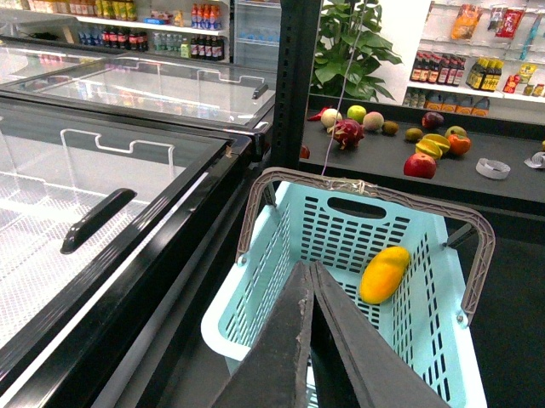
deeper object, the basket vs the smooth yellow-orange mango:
smooth yellow-orange mango
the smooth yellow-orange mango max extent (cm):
11.7
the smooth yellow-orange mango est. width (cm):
6.6
